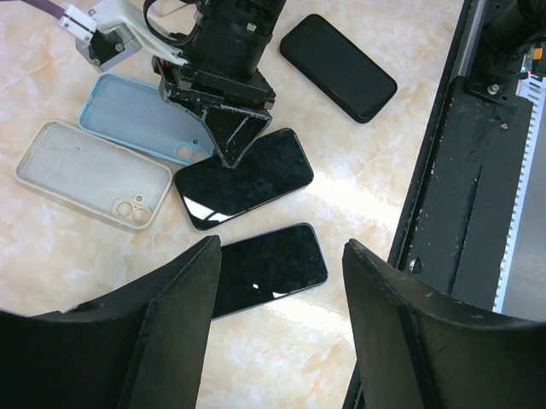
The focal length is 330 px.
Compared with the spot at (405,307), is the spot at (41,288) closer to the camera? Nope
Which is nearest the camera out of the spot at (105,313) and the spot at (187,184)? The spot at (105,313)
Is the spot at (199,249) farther from the camera than the spot at (336,388), or is it the other way around? The spot at (336,388)
Please report the distance between the lens and the spot at (238,326). 349 mm
